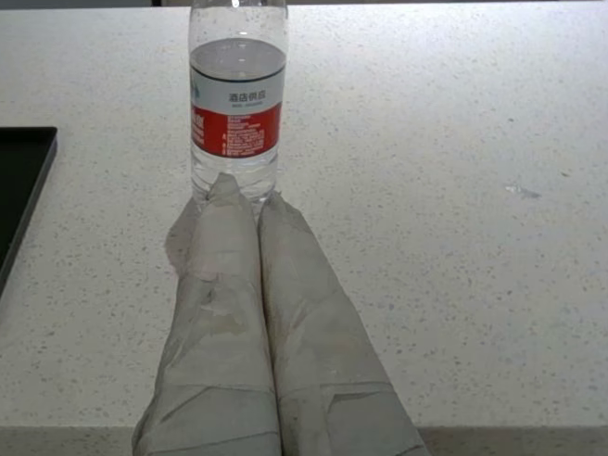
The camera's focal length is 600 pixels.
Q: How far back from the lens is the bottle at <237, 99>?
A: 14.8 inches.
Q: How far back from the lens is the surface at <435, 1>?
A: 58.9 inches.
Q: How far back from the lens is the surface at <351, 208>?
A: 18.2 inches.
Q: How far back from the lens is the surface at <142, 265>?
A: 15.6 inches.
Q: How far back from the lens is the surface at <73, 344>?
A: 13.4 inches.
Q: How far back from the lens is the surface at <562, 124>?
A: 22.6 inches.
